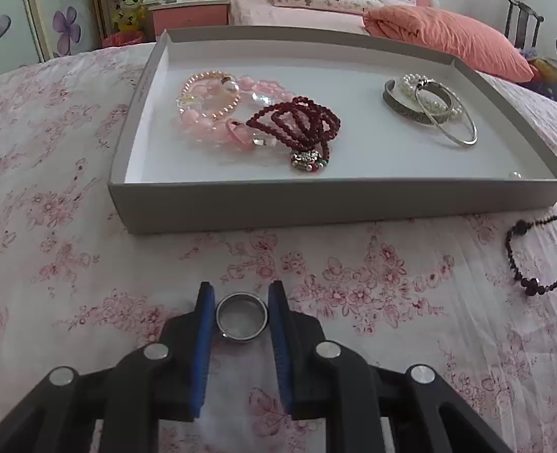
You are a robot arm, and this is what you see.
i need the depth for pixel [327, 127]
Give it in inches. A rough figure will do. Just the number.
8
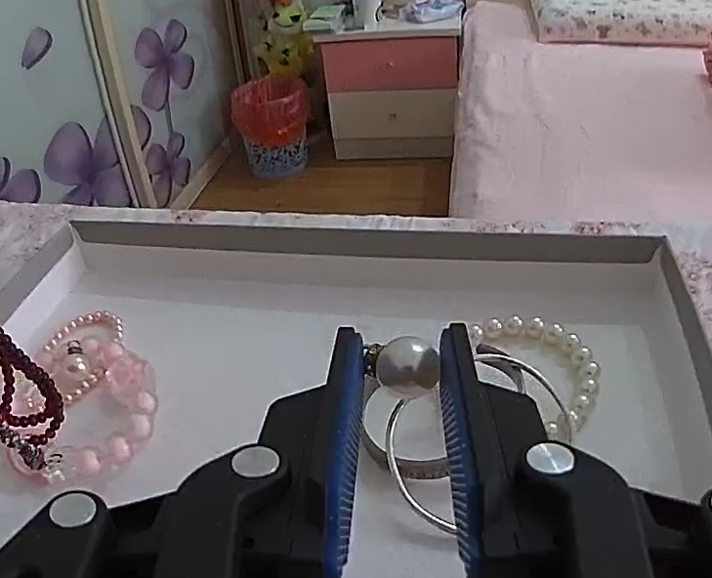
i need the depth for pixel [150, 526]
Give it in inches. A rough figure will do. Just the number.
3
